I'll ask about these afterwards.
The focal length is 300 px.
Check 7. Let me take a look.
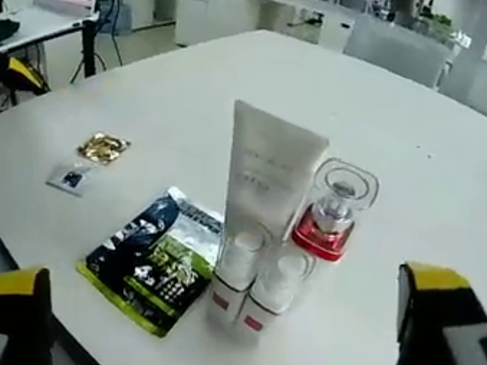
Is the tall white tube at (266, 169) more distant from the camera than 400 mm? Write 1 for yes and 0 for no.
0

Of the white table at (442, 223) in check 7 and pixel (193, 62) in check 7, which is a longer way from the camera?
Pixel (193, 62) in check 7.

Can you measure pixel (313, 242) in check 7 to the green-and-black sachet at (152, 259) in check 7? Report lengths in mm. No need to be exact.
Around 177 mm.

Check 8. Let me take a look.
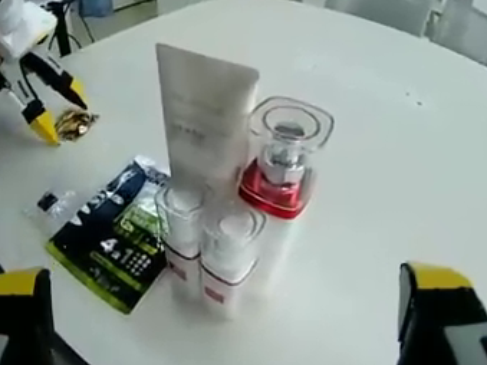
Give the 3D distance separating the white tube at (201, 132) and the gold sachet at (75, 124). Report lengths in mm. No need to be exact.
Around 313 mm.

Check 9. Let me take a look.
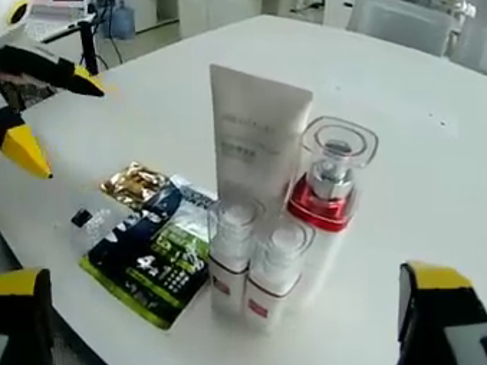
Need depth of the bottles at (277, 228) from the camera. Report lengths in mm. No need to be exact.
Around 164 mm.

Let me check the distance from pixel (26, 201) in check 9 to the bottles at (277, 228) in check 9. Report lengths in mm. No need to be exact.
Around 322 mm.

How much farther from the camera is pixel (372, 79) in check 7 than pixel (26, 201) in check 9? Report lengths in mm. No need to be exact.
553 mm.

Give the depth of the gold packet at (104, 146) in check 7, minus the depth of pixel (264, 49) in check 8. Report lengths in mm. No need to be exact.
-189 mm.

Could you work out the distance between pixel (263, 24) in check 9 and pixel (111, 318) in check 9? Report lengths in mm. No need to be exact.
Around 1054 mm.

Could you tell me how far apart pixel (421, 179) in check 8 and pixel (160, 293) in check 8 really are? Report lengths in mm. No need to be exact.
Around 341 mm.

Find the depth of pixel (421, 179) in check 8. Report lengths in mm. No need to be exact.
Around 356 mm.

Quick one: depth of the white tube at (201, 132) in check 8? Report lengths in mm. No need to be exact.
Around 159 mm.

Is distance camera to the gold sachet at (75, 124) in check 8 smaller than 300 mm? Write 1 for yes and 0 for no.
0

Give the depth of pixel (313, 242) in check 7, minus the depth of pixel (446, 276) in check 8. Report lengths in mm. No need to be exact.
93 mm.

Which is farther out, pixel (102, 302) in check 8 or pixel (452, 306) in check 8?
Pixel (102, 302) in check 8.

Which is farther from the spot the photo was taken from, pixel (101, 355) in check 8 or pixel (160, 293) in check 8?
Pixel (160, 293) in check 8.

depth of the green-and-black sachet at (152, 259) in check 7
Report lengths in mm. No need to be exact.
Around 291 mm.

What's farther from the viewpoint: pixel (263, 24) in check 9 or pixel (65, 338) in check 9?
Pixel (263, 24) in check 9.

